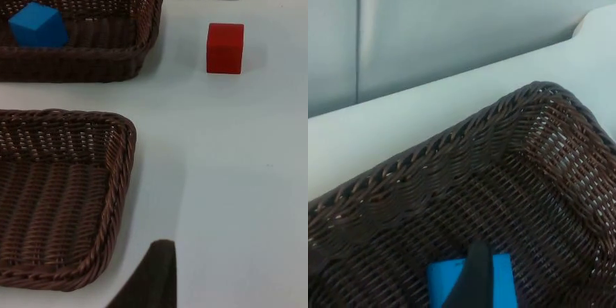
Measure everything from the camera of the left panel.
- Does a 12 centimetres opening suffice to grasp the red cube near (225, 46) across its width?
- yes
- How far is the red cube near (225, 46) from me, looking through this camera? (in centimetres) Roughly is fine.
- roughly 56 centimetres
